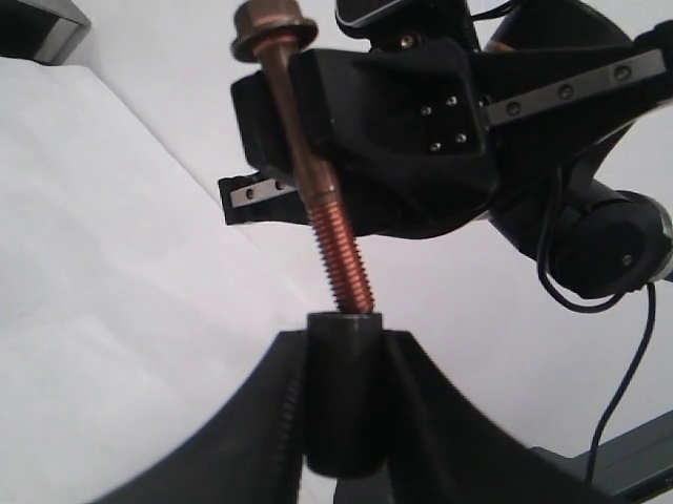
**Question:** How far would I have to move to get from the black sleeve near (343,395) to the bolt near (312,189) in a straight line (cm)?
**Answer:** 4.6

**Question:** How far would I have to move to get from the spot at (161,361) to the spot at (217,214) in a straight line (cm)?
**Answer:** 34.6

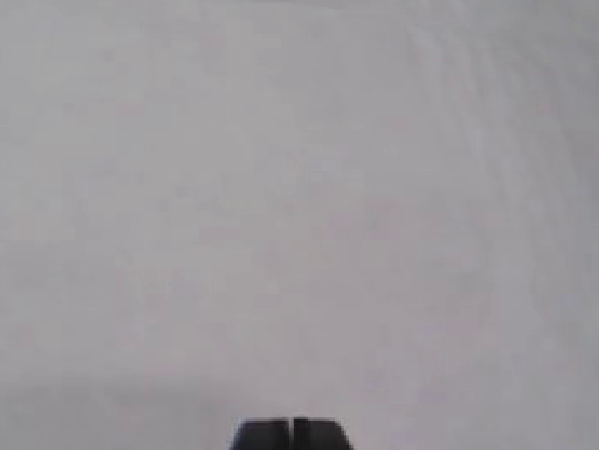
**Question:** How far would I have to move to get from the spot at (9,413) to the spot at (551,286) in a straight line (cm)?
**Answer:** 16.4

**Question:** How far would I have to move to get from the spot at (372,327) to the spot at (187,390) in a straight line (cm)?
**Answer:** 5.7

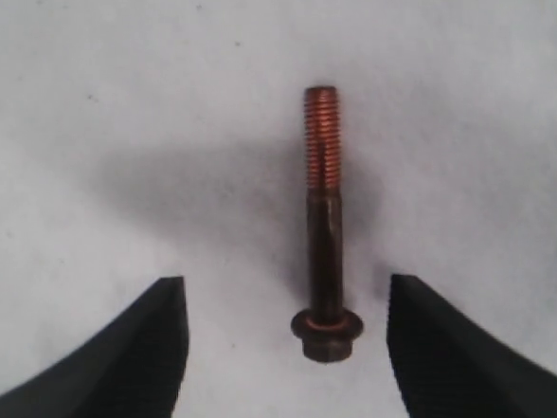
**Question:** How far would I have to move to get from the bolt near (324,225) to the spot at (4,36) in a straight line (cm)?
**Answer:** 12.2

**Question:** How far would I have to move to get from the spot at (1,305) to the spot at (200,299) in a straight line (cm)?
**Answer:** 8.7

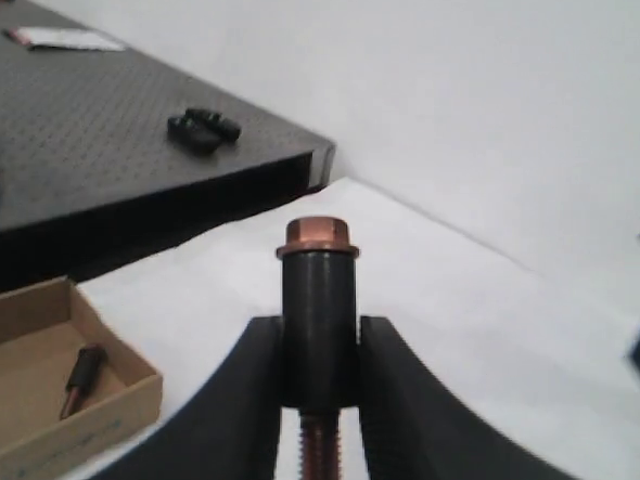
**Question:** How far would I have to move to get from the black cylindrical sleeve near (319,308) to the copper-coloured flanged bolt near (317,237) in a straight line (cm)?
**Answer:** 1.6

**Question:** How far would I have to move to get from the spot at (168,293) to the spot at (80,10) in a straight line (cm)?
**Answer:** 99.6

